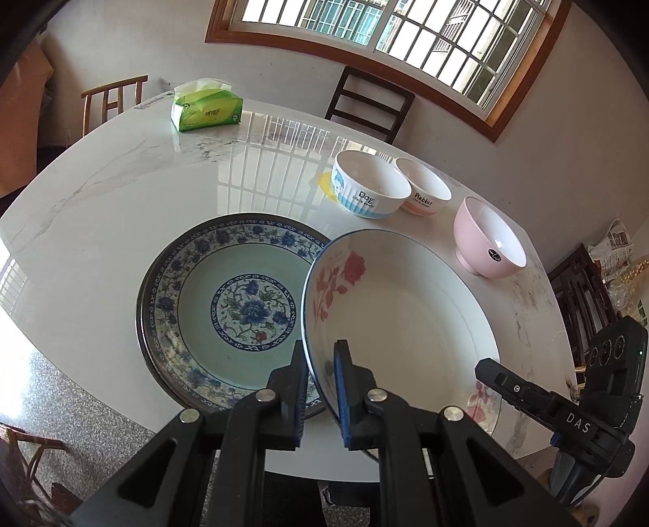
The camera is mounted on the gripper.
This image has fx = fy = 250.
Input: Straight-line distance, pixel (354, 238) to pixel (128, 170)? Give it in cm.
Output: About 36.2 centimetres apart.
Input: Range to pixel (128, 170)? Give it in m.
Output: About 0.268 metres from the camera.
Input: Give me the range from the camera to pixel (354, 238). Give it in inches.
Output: Roughly 6.3 inches from the viewpoint.
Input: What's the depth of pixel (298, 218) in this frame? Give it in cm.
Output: Maybe 30.4 centimetres.
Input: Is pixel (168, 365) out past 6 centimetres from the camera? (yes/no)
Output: yes
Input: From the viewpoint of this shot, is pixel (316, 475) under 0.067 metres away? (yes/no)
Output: no
